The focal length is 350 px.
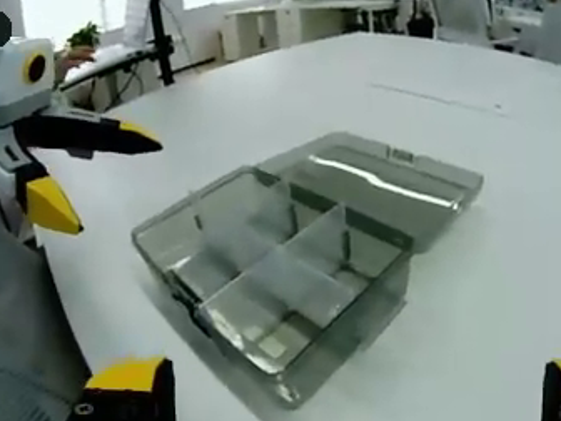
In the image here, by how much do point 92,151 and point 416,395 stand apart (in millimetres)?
325

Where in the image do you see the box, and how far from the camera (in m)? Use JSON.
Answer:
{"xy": [284, 259], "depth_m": 0.200}

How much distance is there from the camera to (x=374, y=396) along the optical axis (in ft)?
0.537

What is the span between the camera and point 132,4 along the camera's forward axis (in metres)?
0.856

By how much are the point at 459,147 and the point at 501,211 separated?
0.424 feet

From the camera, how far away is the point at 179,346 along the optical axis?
21.3 centimetres

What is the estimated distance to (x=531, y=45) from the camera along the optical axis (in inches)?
73.11

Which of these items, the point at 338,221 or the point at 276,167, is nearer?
the point at 338,221

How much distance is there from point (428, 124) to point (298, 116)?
188 millimetres

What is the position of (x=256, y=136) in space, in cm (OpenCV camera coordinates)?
(-3.4, -9.8, 46.6)

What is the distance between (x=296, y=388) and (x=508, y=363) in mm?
120

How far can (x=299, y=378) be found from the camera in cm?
15.3

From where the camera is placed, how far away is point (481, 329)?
18.0 cm

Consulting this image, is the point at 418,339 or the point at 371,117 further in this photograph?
the point at 371,117

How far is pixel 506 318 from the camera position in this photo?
18.1 centimetres

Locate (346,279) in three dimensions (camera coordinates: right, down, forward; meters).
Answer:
(0.044, 0.048, 0.236)

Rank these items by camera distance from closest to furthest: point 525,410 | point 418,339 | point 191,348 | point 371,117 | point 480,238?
point 525,410 → point 418,339 → point 191,348 → point 480,238 → point 371,117

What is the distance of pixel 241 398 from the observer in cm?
17.7
